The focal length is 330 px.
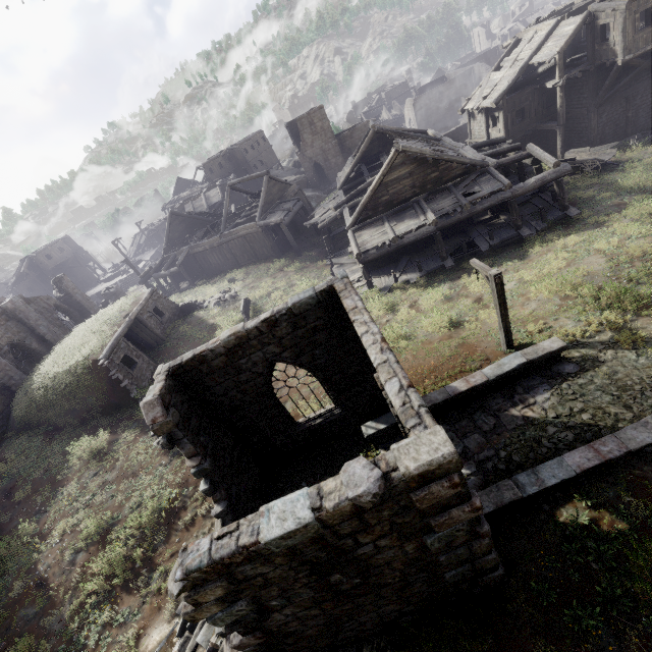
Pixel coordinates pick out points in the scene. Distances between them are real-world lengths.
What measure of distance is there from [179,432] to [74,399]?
12.5 m

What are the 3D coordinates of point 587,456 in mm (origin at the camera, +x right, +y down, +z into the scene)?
(5808, 2910, 7246)

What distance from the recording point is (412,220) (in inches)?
735

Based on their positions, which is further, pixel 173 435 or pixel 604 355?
pixel 604 355

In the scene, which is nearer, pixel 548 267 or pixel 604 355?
pixel 604 355

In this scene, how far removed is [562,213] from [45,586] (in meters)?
27.2

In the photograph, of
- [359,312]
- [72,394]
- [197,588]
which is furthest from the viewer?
[72,394]

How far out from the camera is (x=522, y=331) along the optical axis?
479 inches

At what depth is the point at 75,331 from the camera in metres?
20.3

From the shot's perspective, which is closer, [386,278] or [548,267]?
[548,267]

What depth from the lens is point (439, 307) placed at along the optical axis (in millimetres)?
16062

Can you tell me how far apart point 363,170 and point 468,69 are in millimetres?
38374

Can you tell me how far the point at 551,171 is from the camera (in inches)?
659

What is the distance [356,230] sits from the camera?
2027 cm

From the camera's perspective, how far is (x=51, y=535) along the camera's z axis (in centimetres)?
1214

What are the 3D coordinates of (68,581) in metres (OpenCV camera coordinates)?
(-8.20, 8.13, 10.39)

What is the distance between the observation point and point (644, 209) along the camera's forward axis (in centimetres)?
1516

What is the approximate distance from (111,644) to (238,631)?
252 inches

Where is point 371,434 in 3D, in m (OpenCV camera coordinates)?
(1.41, 3.37, 10.12)

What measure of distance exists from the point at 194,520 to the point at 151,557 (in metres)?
1.53

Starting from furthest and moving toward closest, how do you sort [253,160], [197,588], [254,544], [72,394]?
[253,160] → [72,394] → [197,588] → [254,544]

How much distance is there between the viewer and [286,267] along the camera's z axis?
27.7 m

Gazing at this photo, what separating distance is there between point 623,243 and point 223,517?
59.7ft
